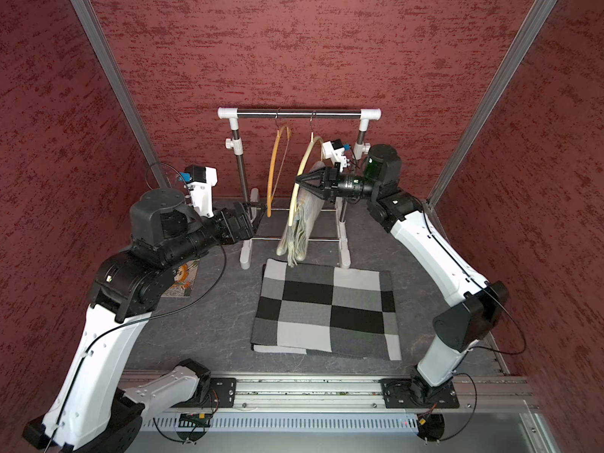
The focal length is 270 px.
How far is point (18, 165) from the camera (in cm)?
56.4
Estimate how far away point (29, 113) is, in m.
0.588
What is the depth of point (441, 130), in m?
1.008
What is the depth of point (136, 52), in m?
0.808
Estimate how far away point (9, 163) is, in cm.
54.7
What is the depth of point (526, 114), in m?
0.780
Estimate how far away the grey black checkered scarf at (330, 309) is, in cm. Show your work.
Endpoints: (326, 353), (333, 265)
Physical size: about 29.7 cm
Apparent size = sqrt((333 - 326)^2 + (353 - 265)^2) = 88 px
Distance = focal length * physical size / apparent size = 270 * 29.7 / 88 = 91.1 cm
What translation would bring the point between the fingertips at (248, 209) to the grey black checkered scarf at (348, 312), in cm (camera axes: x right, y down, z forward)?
27.6, 31.9, 33.8
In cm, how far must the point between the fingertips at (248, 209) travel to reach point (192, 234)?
15.0
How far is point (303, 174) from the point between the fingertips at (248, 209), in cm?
17.5
